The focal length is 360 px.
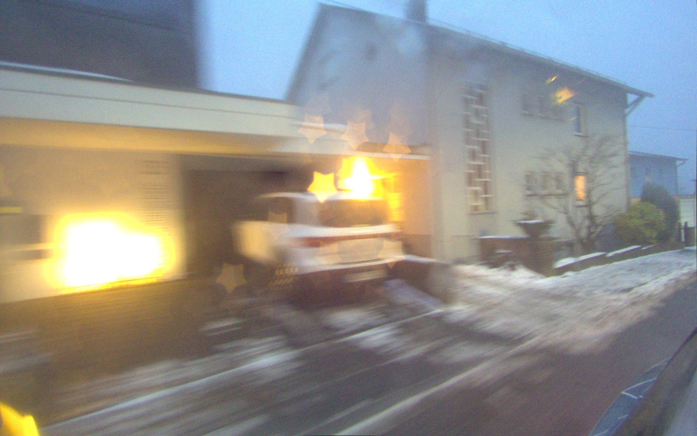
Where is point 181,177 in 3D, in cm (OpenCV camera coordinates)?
(-405, -87, 898)

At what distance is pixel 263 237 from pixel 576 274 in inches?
296

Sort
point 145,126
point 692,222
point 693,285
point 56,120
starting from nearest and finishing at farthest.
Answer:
point 56,120 → point 145,126 → point 693,285 → point 692,222

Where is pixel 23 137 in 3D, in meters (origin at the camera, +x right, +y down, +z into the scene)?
(-4.71, -1.08, 5.29)

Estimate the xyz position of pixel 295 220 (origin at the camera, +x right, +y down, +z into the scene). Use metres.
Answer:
(-0.73, 0.09, 5.45)

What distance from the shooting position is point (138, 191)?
6.49 meters

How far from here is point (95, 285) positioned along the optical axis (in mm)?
6115

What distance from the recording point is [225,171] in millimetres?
9516

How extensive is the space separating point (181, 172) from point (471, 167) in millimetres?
8356

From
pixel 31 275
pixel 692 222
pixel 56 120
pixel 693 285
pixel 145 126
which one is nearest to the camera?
pixel 56 120

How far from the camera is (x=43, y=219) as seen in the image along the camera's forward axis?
585cm

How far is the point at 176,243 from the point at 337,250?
385 centimetres

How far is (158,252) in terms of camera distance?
262 inches

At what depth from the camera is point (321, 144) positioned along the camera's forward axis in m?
7.76

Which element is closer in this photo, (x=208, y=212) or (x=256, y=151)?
(x=256, y=151)

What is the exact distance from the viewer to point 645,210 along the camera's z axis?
13587mm

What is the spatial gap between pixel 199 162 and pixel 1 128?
3.82 meters

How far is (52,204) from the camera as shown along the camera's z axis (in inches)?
231

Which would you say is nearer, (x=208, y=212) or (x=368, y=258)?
(x=368, y=258)

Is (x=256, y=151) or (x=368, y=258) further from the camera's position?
(x=256, y=151)

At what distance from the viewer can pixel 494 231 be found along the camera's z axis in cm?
1149

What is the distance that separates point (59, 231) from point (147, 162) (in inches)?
68.0

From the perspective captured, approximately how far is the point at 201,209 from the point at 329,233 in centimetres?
539
